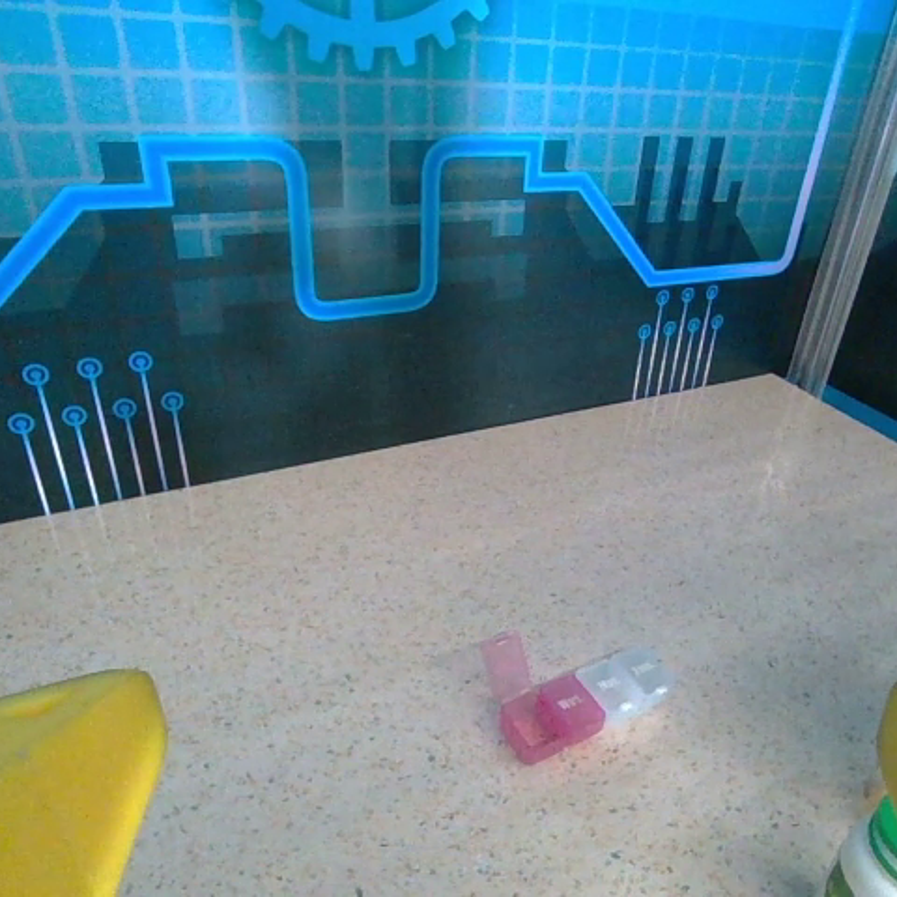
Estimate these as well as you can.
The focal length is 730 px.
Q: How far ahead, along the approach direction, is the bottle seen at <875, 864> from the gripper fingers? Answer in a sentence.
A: Measured along the approach axis, the fingertips are short of the bottle seen at <875, 864> by 126 millimeters.
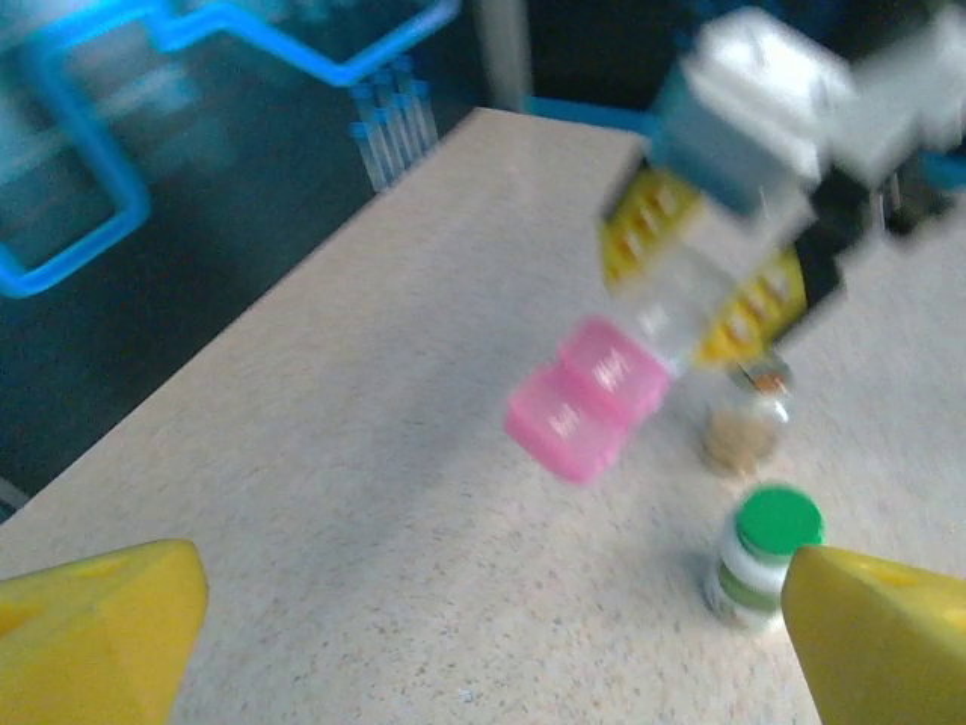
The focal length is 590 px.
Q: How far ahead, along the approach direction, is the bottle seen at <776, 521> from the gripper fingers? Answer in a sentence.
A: Measured along the approach axis, the fingertips are short of the bottle seen at <776, 521> by 160 millimeters.
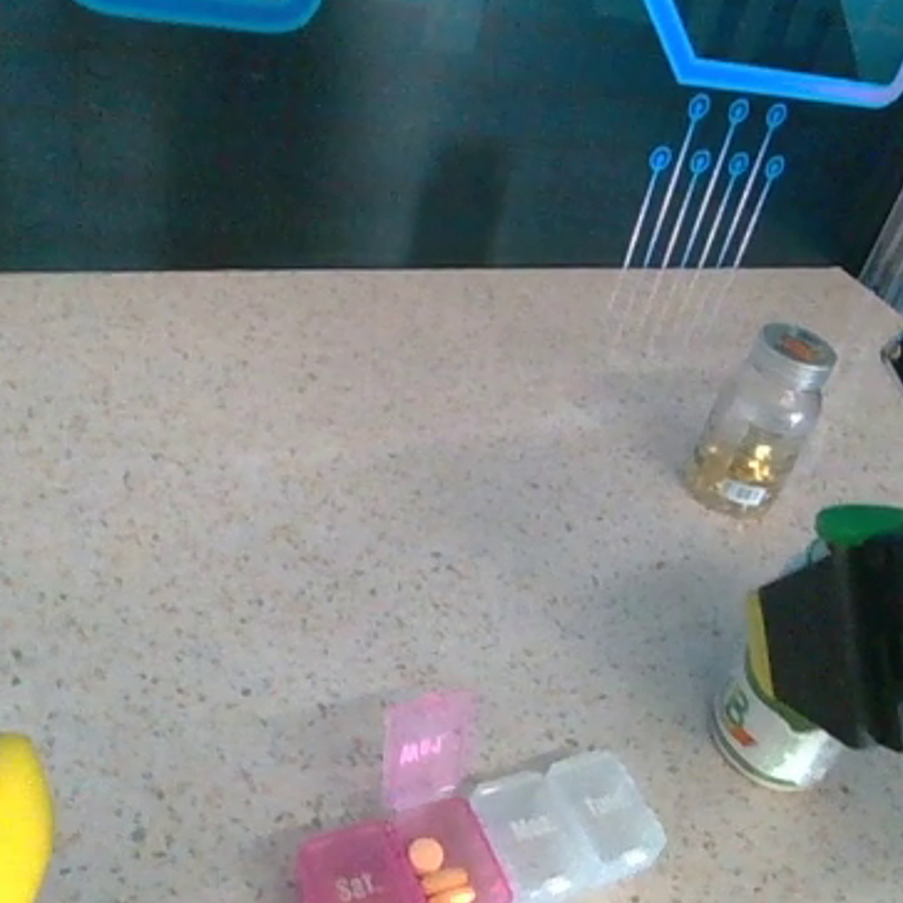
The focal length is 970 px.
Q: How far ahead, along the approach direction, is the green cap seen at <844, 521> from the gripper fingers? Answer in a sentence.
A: Measured along the approach axis, the fingertips are short of the green cap seen at <844, 521> by 226 millimeters.
